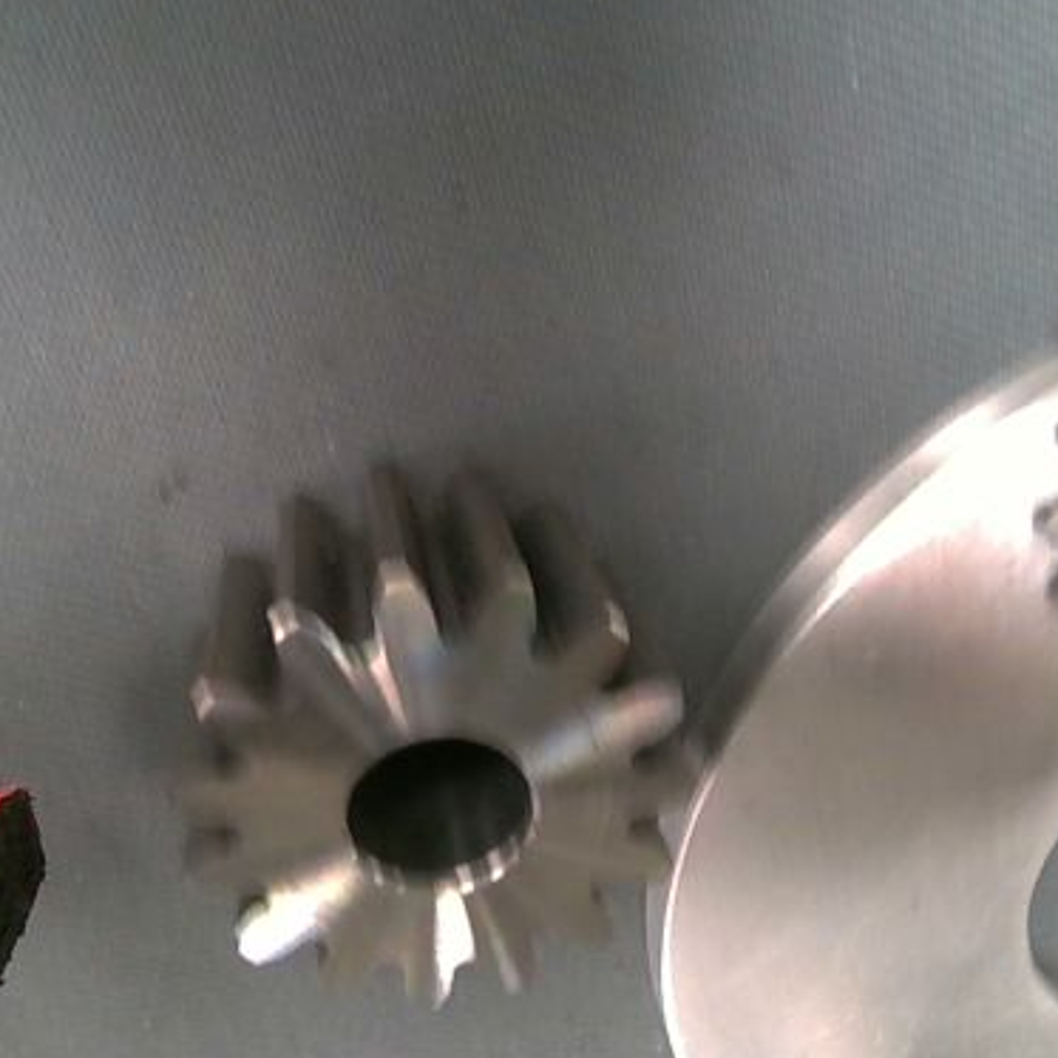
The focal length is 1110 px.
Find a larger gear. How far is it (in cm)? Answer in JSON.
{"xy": [432, 707], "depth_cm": 8.7}
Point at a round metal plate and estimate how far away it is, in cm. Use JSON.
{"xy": [911, 721], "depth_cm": 11.7}
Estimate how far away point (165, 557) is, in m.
0.105
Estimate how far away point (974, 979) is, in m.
0.137
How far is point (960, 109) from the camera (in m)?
0.098
